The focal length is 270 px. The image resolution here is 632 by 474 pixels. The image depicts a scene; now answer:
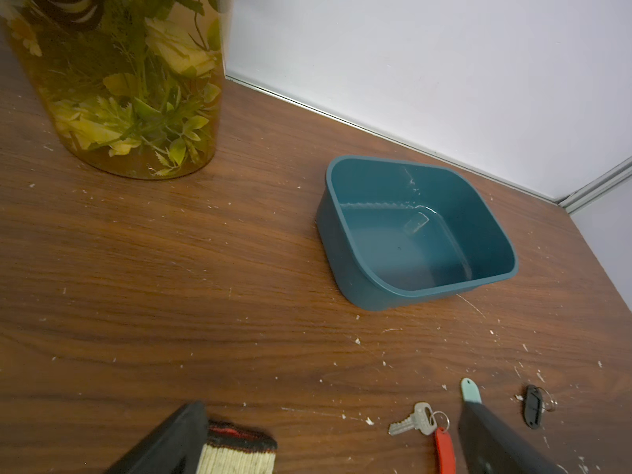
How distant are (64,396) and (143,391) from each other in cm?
4.2

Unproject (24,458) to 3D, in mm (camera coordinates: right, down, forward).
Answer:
(-165, 117, 148)

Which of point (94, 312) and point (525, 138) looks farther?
point (525, 138)

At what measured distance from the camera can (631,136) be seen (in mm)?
544

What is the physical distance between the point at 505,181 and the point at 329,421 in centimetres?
66.9

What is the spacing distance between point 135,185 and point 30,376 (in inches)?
6.39

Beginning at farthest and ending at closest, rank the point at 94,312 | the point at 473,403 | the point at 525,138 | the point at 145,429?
the point at 525,138 → the point at 94,312 → the point at 145,429 → the point at 473,403

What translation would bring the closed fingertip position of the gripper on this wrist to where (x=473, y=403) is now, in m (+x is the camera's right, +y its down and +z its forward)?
(0.046, -0.007, -0.012)

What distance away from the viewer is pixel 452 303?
0.337 meters

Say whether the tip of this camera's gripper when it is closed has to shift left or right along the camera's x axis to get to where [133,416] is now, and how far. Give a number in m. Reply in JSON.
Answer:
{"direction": "left", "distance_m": 0.124}

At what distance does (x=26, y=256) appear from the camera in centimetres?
20.5

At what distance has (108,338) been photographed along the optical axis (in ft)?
0.634

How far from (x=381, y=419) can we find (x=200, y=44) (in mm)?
327

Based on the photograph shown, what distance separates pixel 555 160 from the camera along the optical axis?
0.599 metres

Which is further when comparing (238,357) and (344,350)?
(344,350)

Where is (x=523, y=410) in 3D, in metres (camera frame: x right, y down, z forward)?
(0.242, 0.188, 0.285)

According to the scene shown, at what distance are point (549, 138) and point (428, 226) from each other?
1.307ft

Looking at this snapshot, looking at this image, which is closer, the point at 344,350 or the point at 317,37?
the point at 344,350

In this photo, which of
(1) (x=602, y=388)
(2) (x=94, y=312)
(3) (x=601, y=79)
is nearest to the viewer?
(2) (x=94, y=312)

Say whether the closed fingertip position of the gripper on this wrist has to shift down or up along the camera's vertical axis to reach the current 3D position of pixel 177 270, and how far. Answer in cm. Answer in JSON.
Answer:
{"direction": "up", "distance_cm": 2.8}

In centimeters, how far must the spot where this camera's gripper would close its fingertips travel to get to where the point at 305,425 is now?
14.1

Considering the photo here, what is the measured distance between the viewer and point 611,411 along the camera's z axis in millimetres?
344

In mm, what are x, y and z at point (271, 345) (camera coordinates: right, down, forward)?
(-38, 89, 229)

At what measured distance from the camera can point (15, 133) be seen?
257 mm

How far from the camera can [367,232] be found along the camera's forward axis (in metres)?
0.344

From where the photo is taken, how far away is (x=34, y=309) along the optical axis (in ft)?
0.617

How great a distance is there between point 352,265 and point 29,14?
25.9 cm
